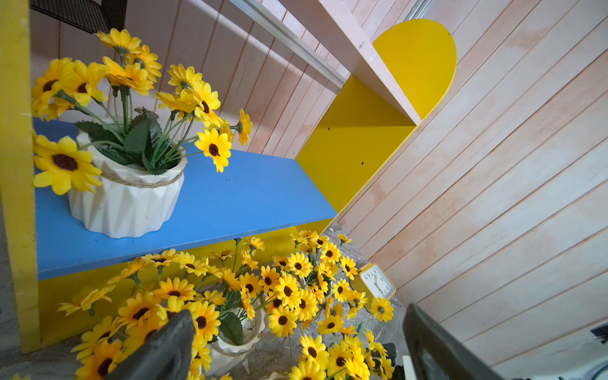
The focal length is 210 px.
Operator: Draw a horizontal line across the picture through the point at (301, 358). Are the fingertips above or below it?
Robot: In the picture, the fingertips are above the point at (301, 358).
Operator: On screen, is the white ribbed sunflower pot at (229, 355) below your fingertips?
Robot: Yes.
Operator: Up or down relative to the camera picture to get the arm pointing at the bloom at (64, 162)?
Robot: Up in the wrist-cam view.
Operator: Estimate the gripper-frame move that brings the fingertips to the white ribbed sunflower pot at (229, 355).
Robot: 85 mm to the left, 195 mm down and 87 mm forward to get there.
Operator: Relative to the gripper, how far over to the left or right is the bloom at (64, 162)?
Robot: 141 mm to the left to line up with the bloom at (64, 162).
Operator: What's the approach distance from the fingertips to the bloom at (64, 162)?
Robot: 60 mm.
